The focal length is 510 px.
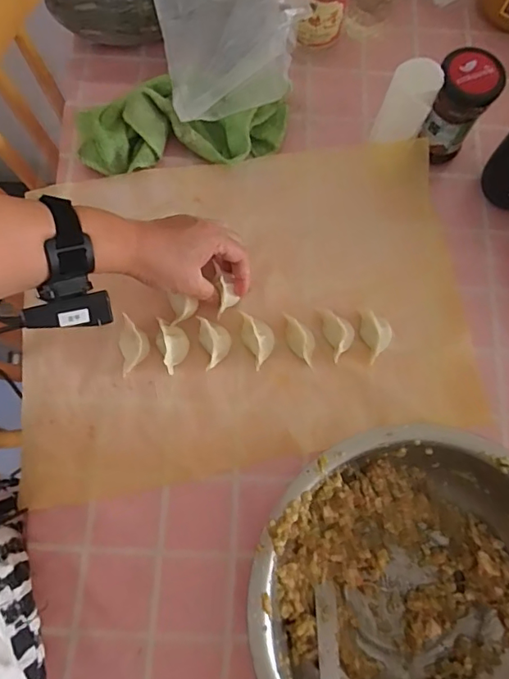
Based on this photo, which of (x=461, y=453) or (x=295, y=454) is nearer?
(x=461, y=453)

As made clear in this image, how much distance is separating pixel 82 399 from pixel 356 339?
287mm

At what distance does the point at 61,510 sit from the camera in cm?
48.6

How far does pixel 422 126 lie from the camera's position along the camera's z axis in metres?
0.549

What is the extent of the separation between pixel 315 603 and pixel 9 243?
387 millimetres

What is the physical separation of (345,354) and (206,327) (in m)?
0.146

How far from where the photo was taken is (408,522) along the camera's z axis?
48.6cm

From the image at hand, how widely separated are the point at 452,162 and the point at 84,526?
0.569 meters

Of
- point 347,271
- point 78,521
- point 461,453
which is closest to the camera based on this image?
point 461,453

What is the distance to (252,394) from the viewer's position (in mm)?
517

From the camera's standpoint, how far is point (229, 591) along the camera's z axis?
468mm

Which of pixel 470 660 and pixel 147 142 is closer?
pixel 470 660

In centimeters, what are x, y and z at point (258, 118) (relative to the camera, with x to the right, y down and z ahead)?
(0.5, -24.5, 56.4)

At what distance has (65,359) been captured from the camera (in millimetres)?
520

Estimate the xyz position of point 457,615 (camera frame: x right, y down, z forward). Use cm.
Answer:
(18.7, 25.4, 46.6)

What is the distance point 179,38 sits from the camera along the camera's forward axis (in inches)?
22.38

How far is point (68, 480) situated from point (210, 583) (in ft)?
0.551

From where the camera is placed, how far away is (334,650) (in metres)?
0.427

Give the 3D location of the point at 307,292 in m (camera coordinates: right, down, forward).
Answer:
(0.058, -0.051, 0.550)

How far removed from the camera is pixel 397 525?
19.00 inches

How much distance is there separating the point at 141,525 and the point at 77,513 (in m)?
0.062

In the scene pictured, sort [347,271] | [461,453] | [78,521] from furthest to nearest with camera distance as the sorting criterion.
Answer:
1. [347,271]
2. [78,521]
3. [461,453]

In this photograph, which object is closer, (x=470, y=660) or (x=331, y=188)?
(x=470, y=660)
